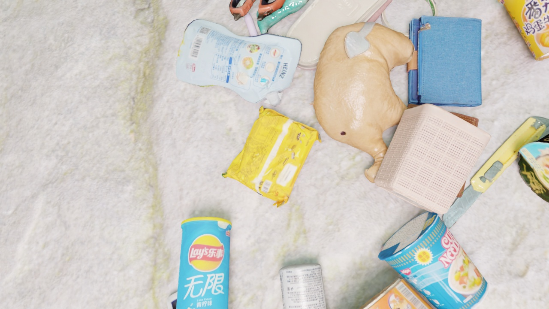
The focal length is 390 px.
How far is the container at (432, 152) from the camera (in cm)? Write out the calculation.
Edges: (454, 115), (407, 202)
Actual size ≈ 12.6 cm
Size in pixels = √((454 − 407)² + (202 − 115)²) = 99 px
Depth = focal length × actual size / size in pixels = 390 × 12.6 / 99 = 49.6 cm
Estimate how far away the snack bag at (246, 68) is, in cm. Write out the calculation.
Edges: (178, 50), (293, 74)
Actual size ≈ 18.5 cm
Size in pixels = √((293 − 178)² + (74 − 50)²) = 117 px
Depth = focal length × actual size / size in pixels = 390 × 18.5 / 117 = 61.7 cm
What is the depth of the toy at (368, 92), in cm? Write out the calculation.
Edges: (371, 22), (372, 182)
Actual size ≈ 23.0 cm
Size in pixels = √((372 − 371)² + (182 − 22)²) = 160 px
Depth = focal length × actual size / size in pixels = 390 × 23.0 / 160 = 56.1 cm
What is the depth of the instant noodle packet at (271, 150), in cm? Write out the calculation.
Edges: (292, 119), (253, 190)
Actual size ≈ 12.1 cm
Size in pixels = √((292 − 253)² + (190 − 119)²) = 81 px
Depth = focal length × actual size / size in pixels = 390 × 12.1 / 81 = 58.3 cm
